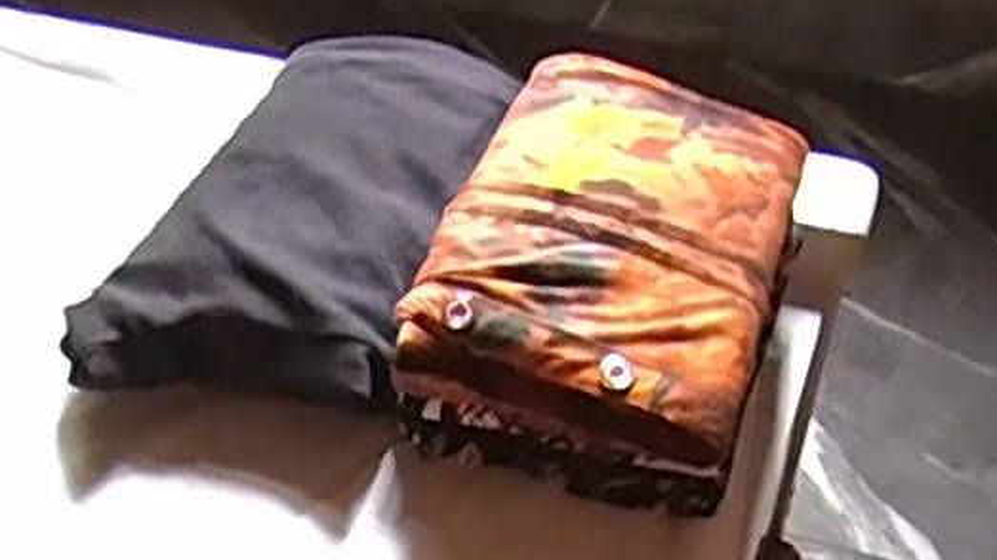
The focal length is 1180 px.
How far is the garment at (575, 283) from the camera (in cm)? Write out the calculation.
Opposite edges: (650, 72), (532, 474)
Physical span ≈ 21.8 cm
Apparent span = √((650 - 532)² + (474 - 72)²) = 419 px
Depth = focal length × physical span / apparent span = 1180 × 21.8 / 419 = 61.4 cm
